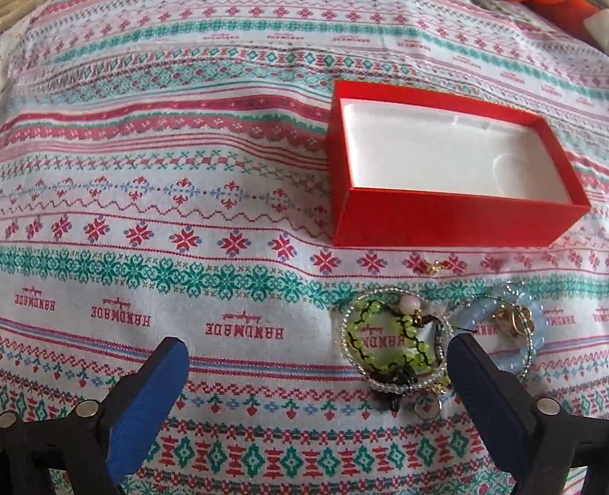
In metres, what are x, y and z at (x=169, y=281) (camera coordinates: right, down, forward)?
(-0.077, 0.019, 0.176)

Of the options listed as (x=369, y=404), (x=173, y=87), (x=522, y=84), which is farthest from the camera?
(x=522, y=84)

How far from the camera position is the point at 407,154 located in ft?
0.657

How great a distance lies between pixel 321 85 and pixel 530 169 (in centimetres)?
18.9

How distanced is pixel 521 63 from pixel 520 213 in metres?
0.313

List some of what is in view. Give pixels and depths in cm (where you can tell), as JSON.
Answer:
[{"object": "green bead bracelet", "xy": [386, 338]}, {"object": "pale blue bead bracelet", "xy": [514, 332]}, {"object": "patterned bedspread", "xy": [141, 191], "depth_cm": 19.7}, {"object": "red box", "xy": [447, 222], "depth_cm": 18.4}]

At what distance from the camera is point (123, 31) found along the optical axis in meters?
0.312

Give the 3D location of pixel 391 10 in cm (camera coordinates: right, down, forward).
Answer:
(10.5, -29.7, 32.0)

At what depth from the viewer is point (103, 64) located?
26.7cm

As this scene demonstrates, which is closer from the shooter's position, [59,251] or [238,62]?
[59,251]

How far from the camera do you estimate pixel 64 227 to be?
180 millimetres

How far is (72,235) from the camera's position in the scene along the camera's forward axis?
0.586 feet

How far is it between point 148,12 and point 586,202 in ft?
1.709

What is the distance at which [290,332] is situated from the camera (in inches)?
6.80

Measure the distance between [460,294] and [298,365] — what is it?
0.359ft

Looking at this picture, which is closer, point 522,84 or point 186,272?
point 186,272

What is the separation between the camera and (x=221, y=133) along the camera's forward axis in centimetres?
22.4

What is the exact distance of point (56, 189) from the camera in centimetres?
19.4
